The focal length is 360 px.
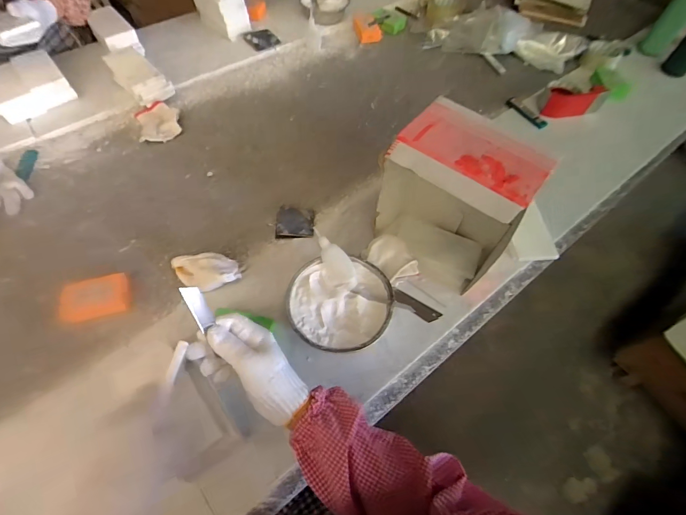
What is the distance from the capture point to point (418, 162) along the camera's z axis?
1.490 feet

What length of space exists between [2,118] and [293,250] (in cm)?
73.2

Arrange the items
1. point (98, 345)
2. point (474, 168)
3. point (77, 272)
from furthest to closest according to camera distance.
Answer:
point (77, 272)
point (98, 345)
point (474, 168)

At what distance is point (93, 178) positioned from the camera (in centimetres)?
74.4

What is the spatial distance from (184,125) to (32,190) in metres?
0.322

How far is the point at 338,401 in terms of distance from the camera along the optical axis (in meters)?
0.407

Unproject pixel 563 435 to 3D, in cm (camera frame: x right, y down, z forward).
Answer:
(81.4, 65.4, 132.7)

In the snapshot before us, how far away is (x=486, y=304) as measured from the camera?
25.33 inches

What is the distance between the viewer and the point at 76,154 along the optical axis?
778 mm

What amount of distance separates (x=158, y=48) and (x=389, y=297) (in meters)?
1.054

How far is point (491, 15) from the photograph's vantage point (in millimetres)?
1035

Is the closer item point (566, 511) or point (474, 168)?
point (474, 168)

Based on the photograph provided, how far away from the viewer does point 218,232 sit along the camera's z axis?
694 millimetres

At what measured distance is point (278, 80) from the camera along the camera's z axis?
3.068 ft

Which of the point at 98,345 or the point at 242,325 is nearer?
the point at 242,325

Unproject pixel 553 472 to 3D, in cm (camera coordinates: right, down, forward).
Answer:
(77.8, 79.5, 133.2)

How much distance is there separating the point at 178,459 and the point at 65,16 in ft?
3.504

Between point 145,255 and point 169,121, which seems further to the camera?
point 169,121

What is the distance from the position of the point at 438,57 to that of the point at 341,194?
64.0 centimetres

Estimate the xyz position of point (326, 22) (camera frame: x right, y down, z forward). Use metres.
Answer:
(-0.049, -0.708, 1.083)

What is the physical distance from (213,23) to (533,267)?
105.3 cm

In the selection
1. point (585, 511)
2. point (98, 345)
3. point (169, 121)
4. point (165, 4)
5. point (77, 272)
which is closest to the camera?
point (98, 345)

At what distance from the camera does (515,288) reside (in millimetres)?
678
